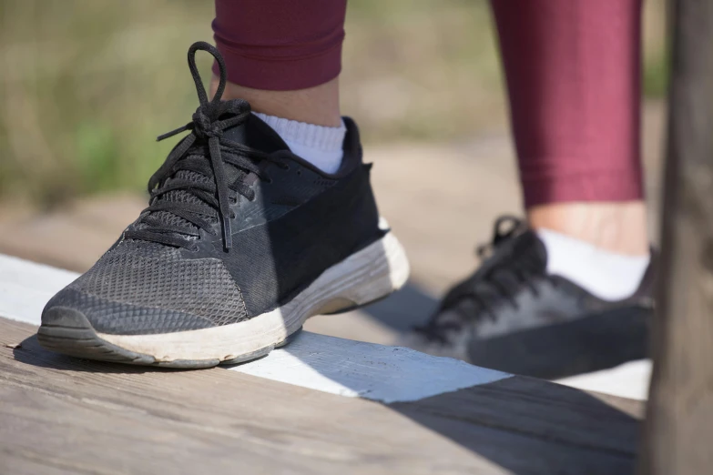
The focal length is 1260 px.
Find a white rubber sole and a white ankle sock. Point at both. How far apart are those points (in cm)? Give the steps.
White rubber sole: at (290, 317), depth ≈ 77.8 cm
White ankle sock: at (593, 266), depth ≈ 99.1 cm
Gap across the image ≈ 22.9 cm
Depth gap = 99.1 − 77.8 = 21.3 cm
Total distance = √(gap across the image² + depth gap²) = √(22.9² + 21.3²) = 31.3 cm
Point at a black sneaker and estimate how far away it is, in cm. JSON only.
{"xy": [229, 249], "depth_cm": 75.2}
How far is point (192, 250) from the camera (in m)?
0.74
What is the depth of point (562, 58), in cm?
101.4
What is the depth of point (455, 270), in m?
1.32
